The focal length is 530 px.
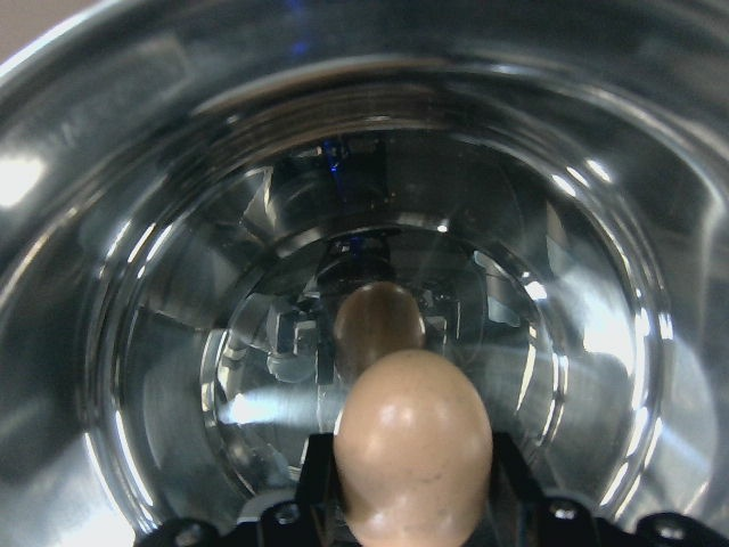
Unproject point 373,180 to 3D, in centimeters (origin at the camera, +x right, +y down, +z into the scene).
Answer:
(0.1, -2.9, 16.7)

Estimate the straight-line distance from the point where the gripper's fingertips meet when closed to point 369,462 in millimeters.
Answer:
41

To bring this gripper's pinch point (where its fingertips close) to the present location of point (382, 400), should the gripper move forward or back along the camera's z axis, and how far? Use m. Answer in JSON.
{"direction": "back", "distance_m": 0.033}

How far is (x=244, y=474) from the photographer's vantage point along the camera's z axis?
18.3 centimetres

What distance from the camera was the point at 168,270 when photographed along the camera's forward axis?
0.533ft

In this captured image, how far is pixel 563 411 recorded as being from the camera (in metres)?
0.198

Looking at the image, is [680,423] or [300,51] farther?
[680,423]

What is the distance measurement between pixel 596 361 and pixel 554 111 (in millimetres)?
98

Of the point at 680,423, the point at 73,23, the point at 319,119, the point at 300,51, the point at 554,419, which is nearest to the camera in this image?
the point at 73,23

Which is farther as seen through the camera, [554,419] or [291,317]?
[554,419]

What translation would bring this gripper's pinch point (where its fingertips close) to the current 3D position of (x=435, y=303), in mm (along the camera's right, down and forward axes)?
(12, -47, 26)

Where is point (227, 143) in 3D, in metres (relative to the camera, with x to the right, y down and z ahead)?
(-0.037, -0.034, 0.138)

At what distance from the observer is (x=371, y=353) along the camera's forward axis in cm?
16.3

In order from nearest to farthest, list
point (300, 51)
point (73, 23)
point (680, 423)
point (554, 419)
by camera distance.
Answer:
1. point (73, 23)
2. point (300, 51)
3. point (680, 423)
4. point (554, 419)

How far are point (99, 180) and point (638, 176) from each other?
0.445ft

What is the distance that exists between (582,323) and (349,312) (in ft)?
0.279

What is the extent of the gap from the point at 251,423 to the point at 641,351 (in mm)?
136

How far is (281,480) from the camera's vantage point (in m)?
0.181

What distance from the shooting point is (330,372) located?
0.175m

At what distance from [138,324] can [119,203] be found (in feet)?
0.164

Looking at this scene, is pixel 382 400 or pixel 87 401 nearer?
pixel 382 400

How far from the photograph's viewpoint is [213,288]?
17.1cm

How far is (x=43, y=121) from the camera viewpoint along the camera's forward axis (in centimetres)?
9.2

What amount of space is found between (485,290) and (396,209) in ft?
0.150

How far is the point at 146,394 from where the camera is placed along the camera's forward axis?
17.1 cm

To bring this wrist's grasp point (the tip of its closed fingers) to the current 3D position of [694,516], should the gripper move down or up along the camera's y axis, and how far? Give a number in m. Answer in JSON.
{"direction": "down", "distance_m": 0.019}

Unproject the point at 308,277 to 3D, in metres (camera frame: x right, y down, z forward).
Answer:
(-0.021, 0.002, 0.177)
